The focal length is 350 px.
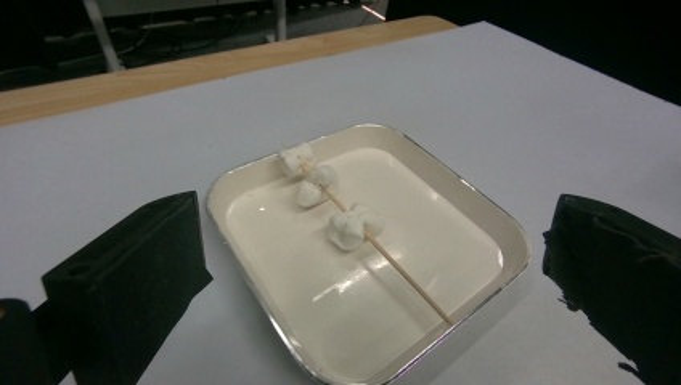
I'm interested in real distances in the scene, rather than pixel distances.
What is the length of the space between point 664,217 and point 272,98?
0.319m

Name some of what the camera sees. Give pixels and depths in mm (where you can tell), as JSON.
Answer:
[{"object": "tray", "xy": [482, 308]}, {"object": "skewer", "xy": [402, 271], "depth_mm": 184}]

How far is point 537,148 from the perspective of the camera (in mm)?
296

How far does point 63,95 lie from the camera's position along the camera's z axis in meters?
0.320

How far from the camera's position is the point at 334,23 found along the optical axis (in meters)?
2.118

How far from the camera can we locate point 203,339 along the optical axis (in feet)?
0.533

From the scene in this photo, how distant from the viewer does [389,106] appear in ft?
1.049

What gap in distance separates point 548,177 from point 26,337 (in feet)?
1.004

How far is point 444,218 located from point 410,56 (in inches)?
9.61

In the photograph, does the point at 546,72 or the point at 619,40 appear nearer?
the point at 546,72

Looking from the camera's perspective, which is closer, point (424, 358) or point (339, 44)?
point (424, 358)

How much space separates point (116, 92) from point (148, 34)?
1692mm

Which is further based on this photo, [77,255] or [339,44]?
[339,44]

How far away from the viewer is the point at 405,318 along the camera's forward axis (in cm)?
17.7

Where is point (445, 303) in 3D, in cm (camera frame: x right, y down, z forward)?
(5.7, 6.0, 18.5)

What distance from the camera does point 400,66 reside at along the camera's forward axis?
0.379 metres

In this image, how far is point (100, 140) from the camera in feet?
0.830

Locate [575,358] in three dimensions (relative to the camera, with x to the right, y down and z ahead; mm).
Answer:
(118, 83, 172)
